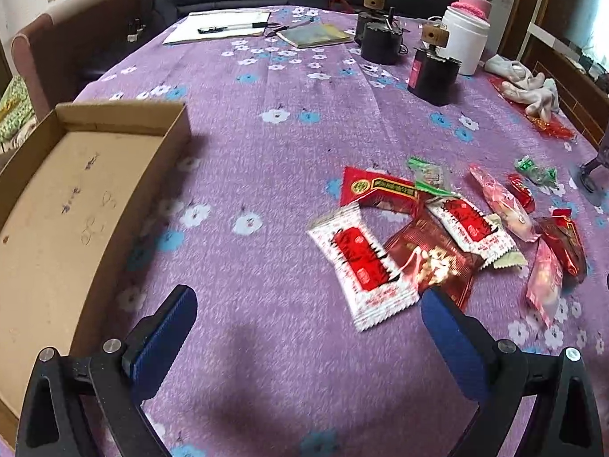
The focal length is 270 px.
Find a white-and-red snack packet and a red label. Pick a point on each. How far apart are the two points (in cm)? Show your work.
White-and-red snack packet: pixel (376, 289), depth: about 14.2 cm
Red label: pixel (351, 243), depth: about 16.0 cm
Gap in the image plane: about 2.6 cm
Depth gap = 16.0 - 14.2 = 1.8 cm
Distance = sqrt(gap in the image plane^2 + depth gap^2) = sqrt(2.6^2 + 1.8^2) = 3.2 cm
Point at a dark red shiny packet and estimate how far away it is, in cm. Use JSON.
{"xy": [428, 257], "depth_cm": 14.9}
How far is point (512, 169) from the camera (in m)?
0.237
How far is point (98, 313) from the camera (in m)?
0.112
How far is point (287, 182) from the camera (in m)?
0.202
